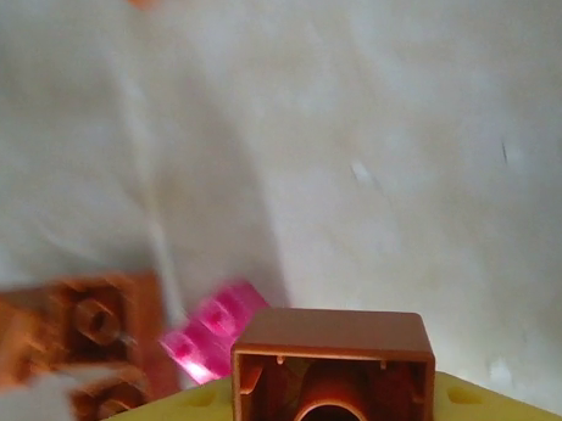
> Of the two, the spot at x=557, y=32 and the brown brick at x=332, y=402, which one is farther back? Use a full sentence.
Out of the spot at x=557, y=32 and the brown brick at x=332, y=402, the one further from the camera is the spot at x=557, y=32.
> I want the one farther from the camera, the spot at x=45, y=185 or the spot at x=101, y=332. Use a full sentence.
Of the spot at x=45, y=185 and the spot at x=101, y=332, the one sitting further away is the spot at x=45, y=185.
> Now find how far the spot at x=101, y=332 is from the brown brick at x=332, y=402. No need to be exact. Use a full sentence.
The distance separating the brown brick at x=332, y=402 and the spot at x=101, y=332 is roughly 5 in.
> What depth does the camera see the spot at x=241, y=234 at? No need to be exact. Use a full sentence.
In this image, the depth of the spot at x=241, y=234 is roughly 7 in.
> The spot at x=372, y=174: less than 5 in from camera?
no
